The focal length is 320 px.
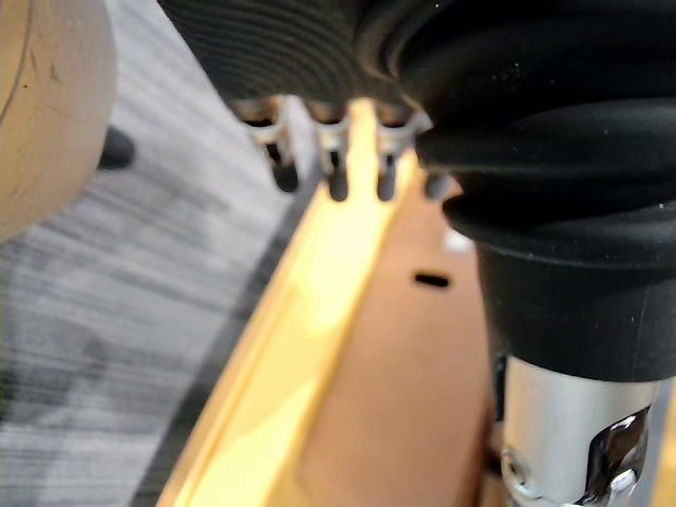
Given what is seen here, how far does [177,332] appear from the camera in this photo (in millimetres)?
568

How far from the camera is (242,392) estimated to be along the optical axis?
0.459 meters

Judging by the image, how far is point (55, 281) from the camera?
0.449m

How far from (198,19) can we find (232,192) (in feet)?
1.858

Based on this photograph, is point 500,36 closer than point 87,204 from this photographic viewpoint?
Yes

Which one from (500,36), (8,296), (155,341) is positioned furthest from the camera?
(155,341)

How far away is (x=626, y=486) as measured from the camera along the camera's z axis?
75mm

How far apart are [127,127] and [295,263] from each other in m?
0.324

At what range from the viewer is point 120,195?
0.489 m

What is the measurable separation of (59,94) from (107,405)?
0.535 metres

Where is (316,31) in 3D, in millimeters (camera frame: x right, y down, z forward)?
(-7, -52, 71)

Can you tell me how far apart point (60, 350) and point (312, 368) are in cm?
36.5

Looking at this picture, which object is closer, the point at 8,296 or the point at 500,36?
the point at 500,36

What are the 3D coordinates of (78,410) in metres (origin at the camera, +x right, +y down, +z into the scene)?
(-0.406, 0.219, 0.481)

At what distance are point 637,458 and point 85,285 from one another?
0.605 metres

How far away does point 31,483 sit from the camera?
17.59 inches

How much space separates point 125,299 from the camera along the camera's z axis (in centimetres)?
50.9

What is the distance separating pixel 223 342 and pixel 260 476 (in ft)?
0.800

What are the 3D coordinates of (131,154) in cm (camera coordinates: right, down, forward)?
(-33.1, -16.9, 49.0)

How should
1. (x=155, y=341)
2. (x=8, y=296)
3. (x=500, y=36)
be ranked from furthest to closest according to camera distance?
(x=155, y=341), (x=8, y=296), (x=500, y=36)

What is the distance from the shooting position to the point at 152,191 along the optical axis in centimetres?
51.6

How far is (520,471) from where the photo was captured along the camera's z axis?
7.7 cm

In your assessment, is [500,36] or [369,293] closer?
[500,36]
